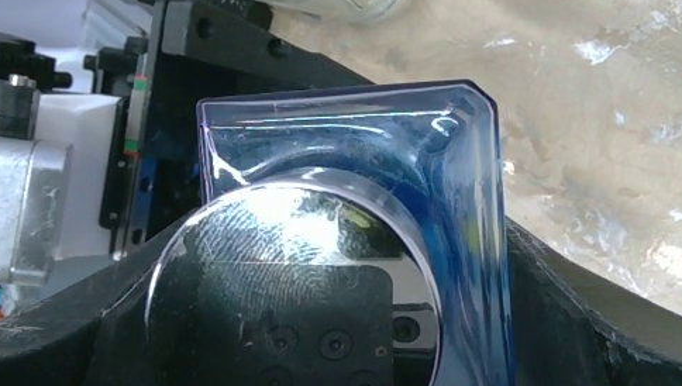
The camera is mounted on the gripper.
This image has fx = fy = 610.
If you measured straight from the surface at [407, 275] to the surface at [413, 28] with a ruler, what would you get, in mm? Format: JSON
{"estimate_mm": 422}

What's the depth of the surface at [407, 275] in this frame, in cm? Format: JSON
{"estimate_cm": 9.4}

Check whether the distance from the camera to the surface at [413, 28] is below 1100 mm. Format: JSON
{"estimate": true}

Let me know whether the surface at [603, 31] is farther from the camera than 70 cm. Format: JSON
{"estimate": false}

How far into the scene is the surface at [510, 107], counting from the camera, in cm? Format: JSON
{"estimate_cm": 44.0}

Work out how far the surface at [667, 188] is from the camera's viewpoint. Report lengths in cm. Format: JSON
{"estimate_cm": 37.9}

